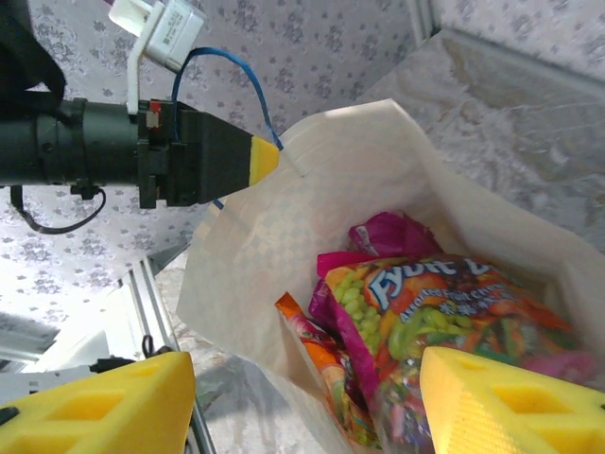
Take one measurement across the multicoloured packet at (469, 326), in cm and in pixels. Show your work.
True span ≈ 15.7 cm
Edges: (355, 371), (537, 301)
Span in pixels = √((537 - 355)² + (371 - 301)²) = 195 px
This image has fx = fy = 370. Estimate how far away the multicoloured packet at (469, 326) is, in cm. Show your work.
Distance = focal length · true span / span in pixels = 370 · 15.7 / 195 = 29.8 cm
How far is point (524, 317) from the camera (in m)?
0.269
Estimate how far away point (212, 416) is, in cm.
51.8
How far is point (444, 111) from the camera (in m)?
0.592
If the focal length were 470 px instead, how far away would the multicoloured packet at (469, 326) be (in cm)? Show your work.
Distance = focal length · true span / span in pixels = 470 · 15.7 / 195 = 37.8 cm
